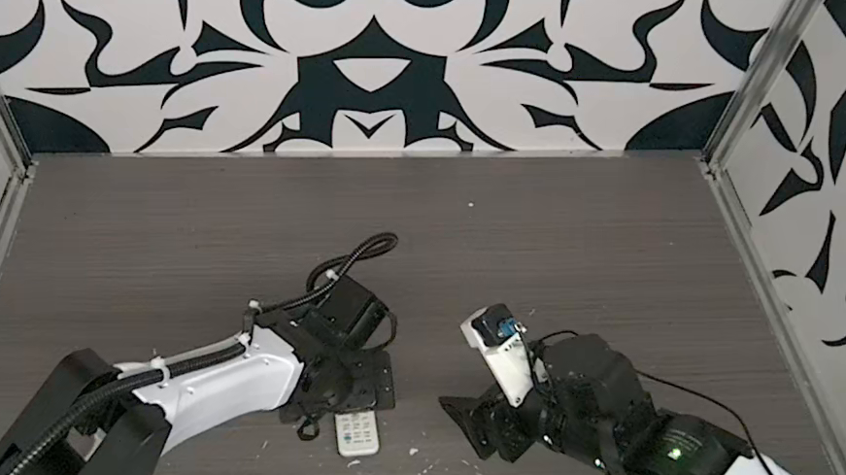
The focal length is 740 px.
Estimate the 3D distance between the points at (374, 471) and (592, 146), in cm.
70.1
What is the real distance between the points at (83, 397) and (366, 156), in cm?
80.1
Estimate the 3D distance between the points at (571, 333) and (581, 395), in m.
0.057
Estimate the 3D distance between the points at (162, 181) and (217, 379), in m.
0.731
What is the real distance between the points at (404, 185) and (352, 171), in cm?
9.8
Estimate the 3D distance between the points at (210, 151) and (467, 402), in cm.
71.1
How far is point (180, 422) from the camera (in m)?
0.532
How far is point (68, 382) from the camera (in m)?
0.496
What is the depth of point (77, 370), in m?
0.503
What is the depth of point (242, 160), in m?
1.240
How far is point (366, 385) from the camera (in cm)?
82.6
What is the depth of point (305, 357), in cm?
64.0
